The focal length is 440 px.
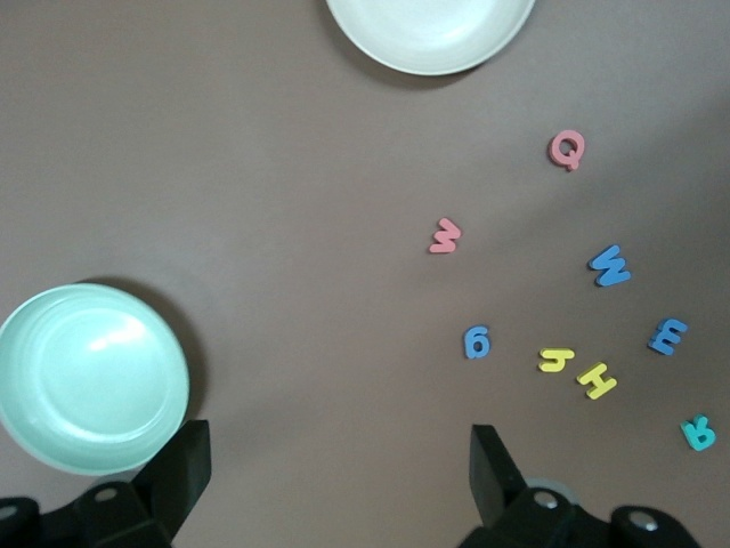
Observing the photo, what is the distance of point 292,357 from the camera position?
0.464 meters

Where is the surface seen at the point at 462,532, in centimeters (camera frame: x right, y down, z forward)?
(10.6, 28.5, 49.4)

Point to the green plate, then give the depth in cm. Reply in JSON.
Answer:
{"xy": [92, 376], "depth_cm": 45.7}

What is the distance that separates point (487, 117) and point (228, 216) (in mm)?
276

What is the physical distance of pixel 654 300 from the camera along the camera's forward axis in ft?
1.518

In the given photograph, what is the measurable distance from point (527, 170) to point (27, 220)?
0.505 meters

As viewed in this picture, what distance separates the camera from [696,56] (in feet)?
1.412

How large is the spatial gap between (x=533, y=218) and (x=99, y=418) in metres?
0.498

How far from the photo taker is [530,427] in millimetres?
479

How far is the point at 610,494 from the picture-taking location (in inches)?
19.32

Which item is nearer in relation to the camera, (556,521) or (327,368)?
(556,521)

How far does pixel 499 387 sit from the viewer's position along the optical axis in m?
0.473

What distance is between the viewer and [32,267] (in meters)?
0.447

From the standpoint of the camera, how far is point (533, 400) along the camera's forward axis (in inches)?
18.70

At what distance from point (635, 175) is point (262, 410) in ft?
1.498

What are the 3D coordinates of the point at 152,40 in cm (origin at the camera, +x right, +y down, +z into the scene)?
(-20.7, -22.8, 42.0)

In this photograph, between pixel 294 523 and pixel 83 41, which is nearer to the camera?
pixel 83 41
